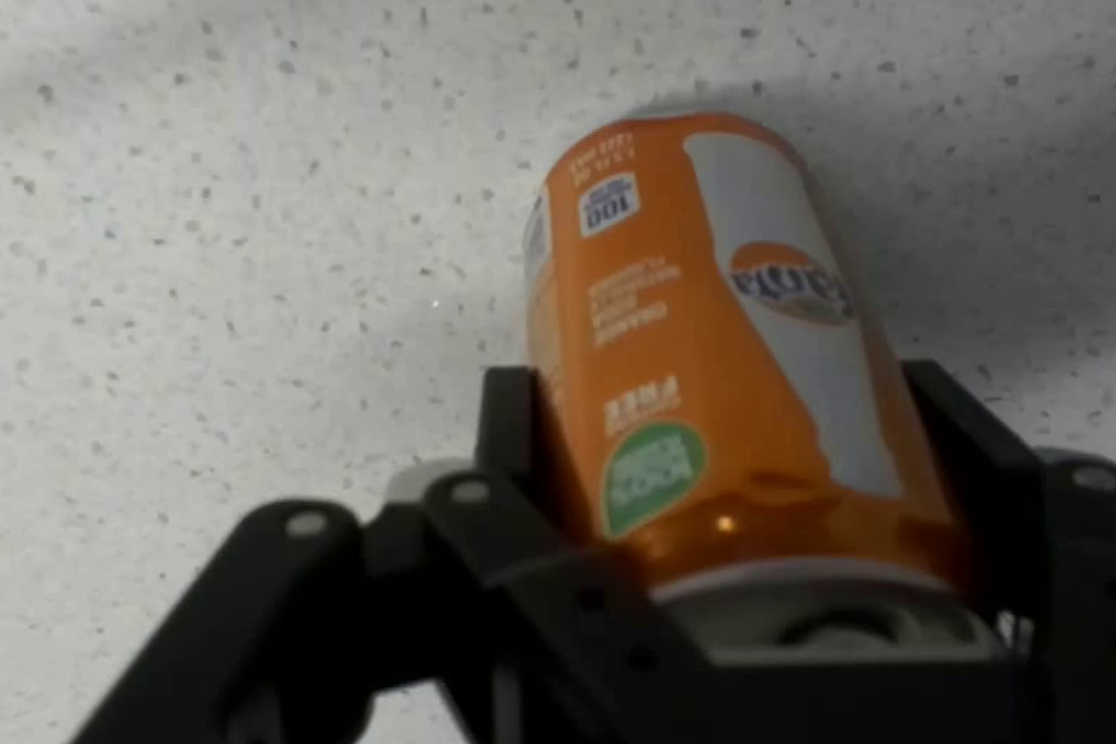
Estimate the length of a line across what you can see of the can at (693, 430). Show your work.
Physical span ≈ 5.1 cm
Edge pixels: (555, 486), (891, 351)
Apparent span = √((891 − 555)² + (486 − 351)²) = 362 px
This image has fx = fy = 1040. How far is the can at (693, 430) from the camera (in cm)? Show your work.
Distance = focal length × physical span ÷ apparent span = 1040 × 5.1 ÷ 362 = 14.7 cm
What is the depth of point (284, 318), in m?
0.221
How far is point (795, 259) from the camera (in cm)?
15.1
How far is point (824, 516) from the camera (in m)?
0.117
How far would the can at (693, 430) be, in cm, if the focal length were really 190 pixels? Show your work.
Distance = focal length × physical span ÷ apparent span = 190 × 5.1 ÷ 362 = 2.7 cm
